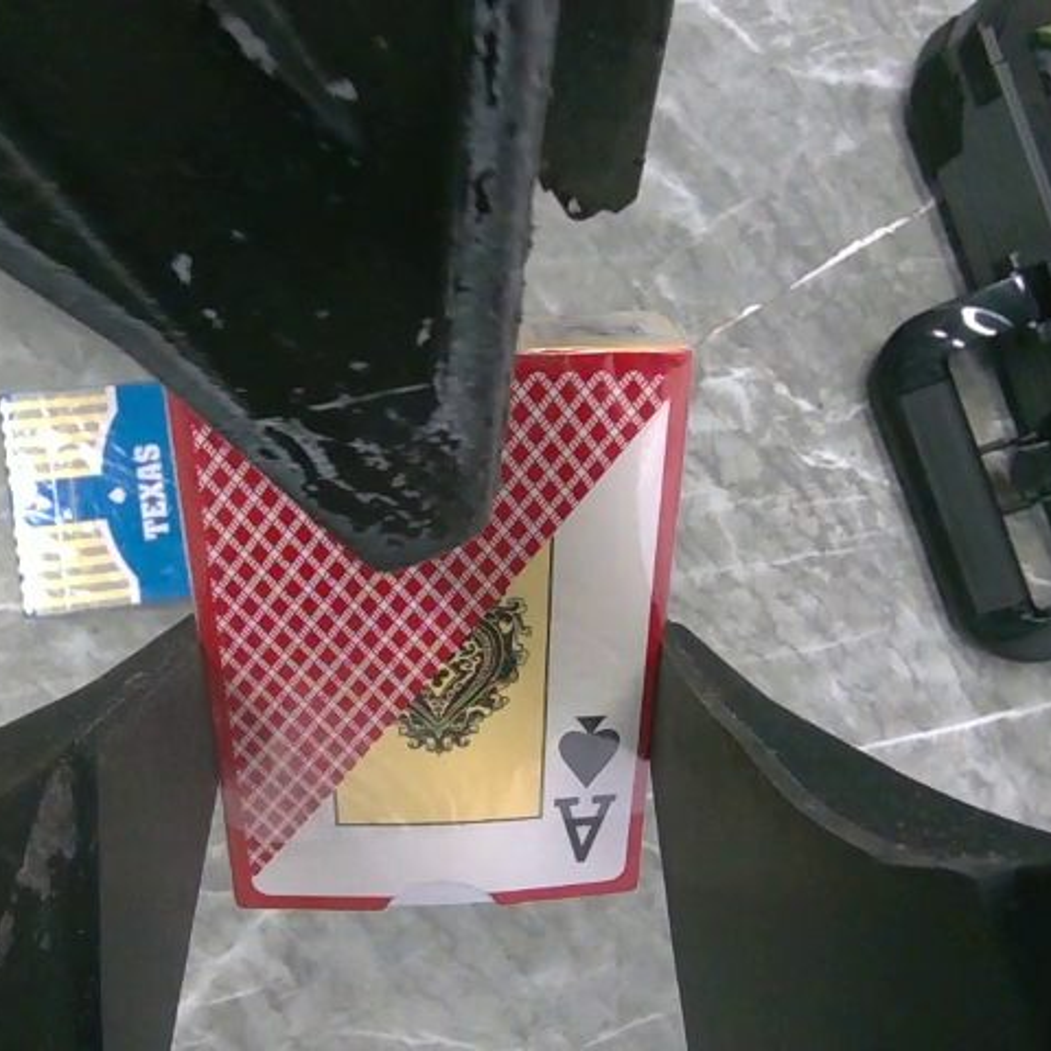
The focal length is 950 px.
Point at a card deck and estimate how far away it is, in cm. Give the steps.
Pixel: (425, 679)
Opposite edges: (203, 647), (665, 602)
Size in the image = √((665 - 203)² + (647 - 602)²) = 464 px
Real size ≈ 6.3 cm
Distance = focal length × real size / size in the image = 950 × 6.3 / 464 = 12.9 cm
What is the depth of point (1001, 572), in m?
0.349
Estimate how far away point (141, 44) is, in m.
0.053
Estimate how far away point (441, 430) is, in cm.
7.0
